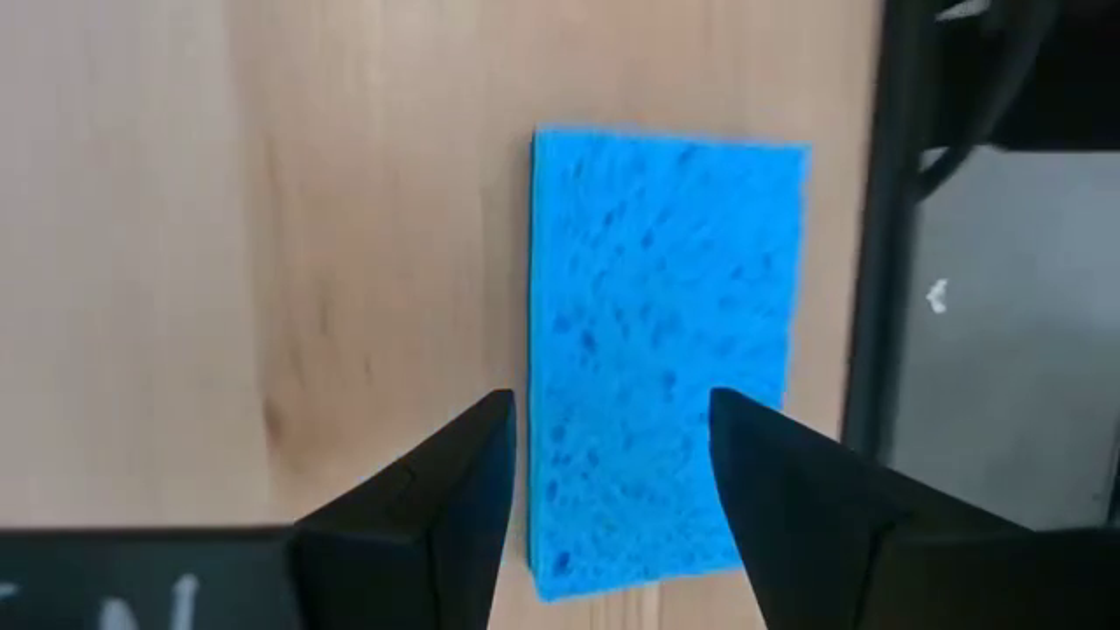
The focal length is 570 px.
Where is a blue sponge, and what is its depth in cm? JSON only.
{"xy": [667, 212], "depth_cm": 12.6}
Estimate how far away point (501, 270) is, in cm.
13.1
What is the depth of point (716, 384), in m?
0.137
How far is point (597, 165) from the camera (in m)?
0.119
